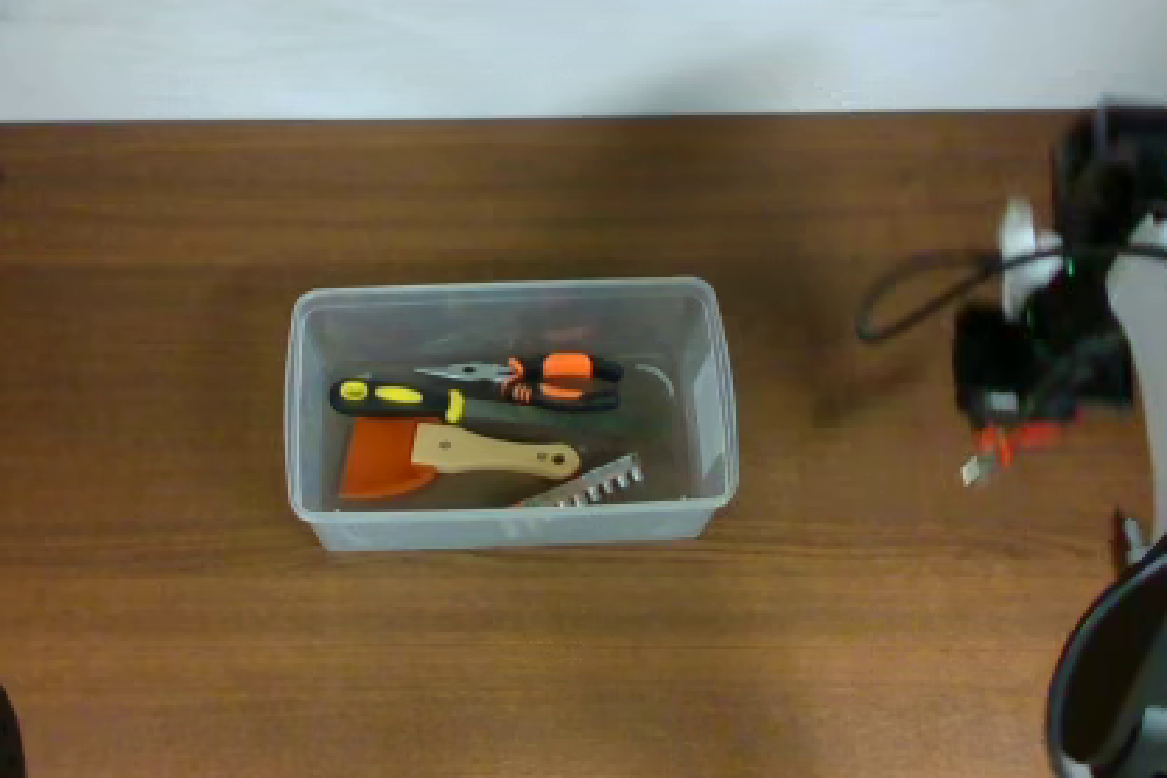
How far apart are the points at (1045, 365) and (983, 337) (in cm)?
4.7
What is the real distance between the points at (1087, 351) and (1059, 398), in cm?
4.6
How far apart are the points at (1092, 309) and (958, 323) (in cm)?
10.6
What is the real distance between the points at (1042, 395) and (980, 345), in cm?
4.6
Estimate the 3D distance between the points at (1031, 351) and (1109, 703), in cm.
27.4
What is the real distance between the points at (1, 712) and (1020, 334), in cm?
58.2
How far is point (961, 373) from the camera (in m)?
0.765
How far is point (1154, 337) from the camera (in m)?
0.580
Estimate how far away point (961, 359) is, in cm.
76.7
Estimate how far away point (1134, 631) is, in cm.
51.4
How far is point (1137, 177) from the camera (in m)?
0.596
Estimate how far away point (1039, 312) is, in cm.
72.0
